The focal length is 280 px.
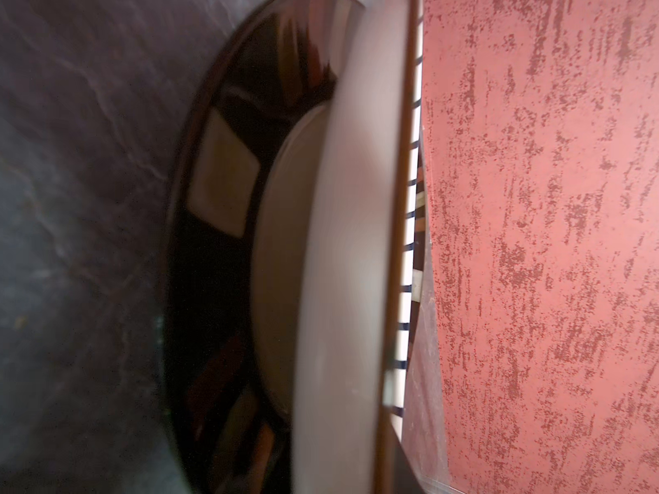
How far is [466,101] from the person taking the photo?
12.39 inches

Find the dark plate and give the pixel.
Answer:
(215,256)

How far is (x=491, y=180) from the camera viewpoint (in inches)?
13.47

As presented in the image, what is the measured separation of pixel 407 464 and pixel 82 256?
8.7cm

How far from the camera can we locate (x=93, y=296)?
0.226ft

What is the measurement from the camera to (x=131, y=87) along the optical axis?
7.3 centimetres

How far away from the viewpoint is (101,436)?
0.072 meters

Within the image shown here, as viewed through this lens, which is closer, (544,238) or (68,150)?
(68,150)

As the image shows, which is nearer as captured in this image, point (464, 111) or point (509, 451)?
point (464, 111)

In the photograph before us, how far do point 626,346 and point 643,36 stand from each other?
13.66 inches

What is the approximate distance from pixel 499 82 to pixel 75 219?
36.8 centimetres

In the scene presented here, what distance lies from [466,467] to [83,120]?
3.061ft

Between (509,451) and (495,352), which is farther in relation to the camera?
(509,451)

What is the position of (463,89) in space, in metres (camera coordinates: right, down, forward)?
(0.155, -0.169, 0.310)

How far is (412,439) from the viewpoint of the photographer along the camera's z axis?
13.72 inches

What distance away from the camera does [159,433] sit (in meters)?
0.083

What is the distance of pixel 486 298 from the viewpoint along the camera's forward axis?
42.7 centimetres

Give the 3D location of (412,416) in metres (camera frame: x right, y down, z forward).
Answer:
(0.107, 0.202, 0.349)
